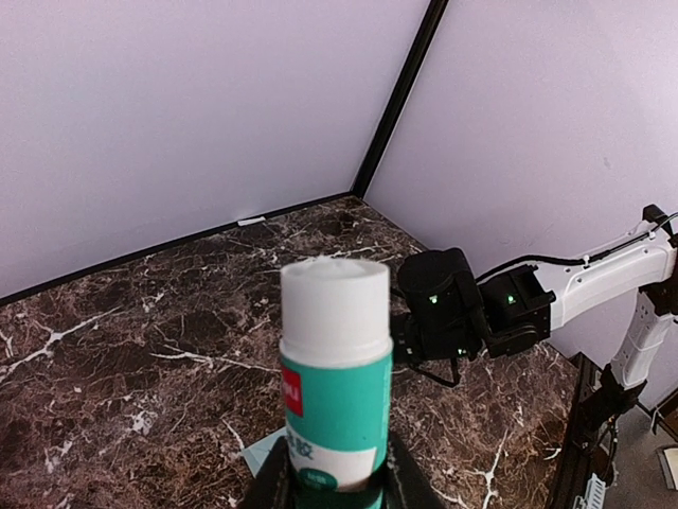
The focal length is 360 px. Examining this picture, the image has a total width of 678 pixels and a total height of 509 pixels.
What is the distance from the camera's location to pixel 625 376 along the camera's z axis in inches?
16.85

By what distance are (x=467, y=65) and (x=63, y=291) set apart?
89.8cm

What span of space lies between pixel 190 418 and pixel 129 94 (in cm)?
39.9

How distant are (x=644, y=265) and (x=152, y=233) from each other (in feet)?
2.27

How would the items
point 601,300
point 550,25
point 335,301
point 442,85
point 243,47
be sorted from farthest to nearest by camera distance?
point 442,85
point 550,25
point 243,47
point 601,300
point 335,301

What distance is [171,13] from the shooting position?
13.88 inches

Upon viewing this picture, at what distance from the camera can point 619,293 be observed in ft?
1.04

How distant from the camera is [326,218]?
0.79m

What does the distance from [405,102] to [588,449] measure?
0.86 metres

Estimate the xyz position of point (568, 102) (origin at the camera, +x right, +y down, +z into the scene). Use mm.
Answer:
(497, -320, 600)

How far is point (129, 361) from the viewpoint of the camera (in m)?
0.38

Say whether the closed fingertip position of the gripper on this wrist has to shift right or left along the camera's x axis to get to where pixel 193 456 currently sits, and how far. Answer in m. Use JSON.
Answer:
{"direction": "left", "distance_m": 0.147}

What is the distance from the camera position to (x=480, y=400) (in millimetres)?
517

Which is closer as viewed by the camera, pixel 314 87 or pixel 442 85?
pixel 314 87

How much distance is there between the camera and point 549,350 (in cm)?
68.1

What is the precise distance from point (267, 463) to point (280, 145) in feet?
2.15

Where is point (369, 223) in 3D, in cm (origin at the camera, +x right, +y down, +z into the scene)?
(9.1, -7.7, 84.5)

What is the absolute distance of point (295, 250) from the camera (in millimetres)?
667

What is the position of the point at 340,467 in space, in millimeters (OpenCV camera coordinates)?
(2, 44, 68)

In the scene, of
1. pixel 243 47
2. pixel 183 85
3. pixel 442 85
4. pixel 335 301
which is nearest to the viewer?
pixel 335 301

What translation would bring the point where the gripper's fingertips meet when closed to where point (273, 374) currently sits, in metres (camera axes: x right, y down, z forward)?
(-0.075, 0.098, 0.355)

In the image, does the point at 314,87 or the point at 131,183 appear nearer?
the point at 131,183

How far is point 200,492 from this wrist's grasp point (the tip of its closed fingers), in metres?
0.31

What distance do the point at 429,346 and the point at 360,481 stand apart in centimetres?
31.1

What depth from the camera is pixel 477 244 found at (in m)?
0.83

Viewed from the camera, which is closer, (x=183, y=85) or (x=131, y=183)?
(x=183, y=85)

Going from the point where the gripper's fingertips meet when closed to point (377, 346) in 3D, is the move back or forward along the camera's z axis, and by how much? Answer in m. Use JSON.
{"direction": "back", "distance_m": 0.026}
